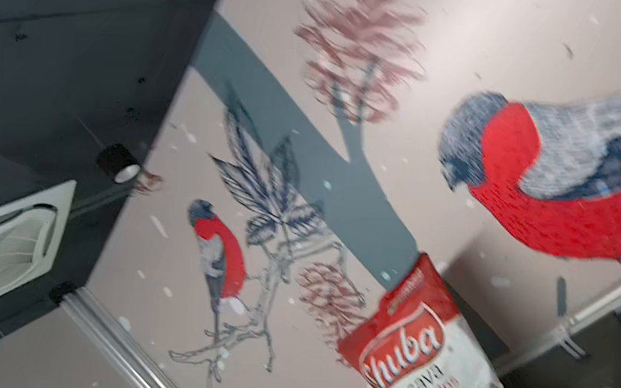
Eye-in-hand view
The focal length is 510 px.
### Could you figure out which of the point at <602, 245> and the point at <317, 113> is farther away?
The point at <317, 113>

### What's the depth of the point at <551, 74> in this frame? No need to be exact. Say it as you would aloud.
Forty-five centimetres

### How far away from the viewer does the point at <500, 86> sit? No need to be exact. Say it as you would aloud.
Forty-eight centimetres

